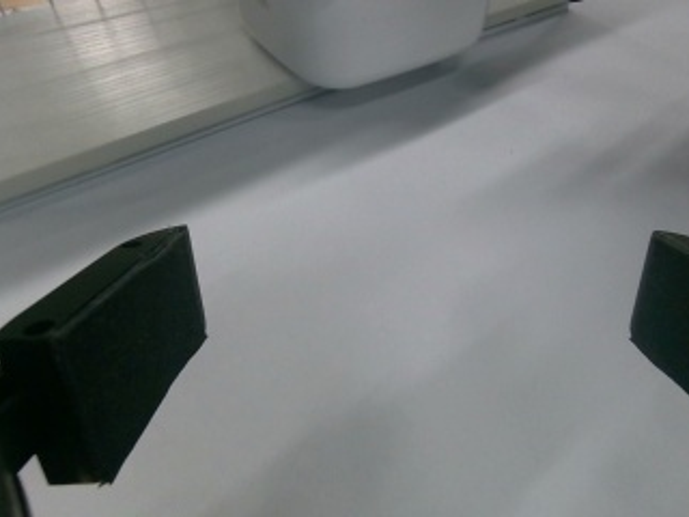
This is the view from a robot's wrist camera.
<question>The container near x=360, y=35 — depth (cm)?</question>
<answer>21.6 cm</answer>
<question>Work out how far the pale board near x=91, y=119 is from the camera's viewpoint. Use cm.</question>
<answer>22.2 cm</answer>
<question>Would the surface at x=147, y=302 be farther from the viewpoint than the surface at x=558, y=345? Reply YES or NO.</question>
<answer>NO</answer>
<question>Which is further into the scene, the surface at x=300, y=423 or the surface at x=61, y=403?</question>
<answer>the surface at x=300, y=423</answer>
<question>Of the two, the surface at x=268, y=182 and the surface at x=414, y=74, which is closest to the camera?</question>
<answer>the surface at x=268, y=182</answer>
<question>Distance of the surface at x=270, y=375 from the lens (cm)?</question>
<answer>15.6 cm</answer>
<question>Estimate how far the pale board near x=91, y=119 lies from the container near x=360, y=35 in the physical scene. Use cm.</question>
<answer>12.8 cm</answer>
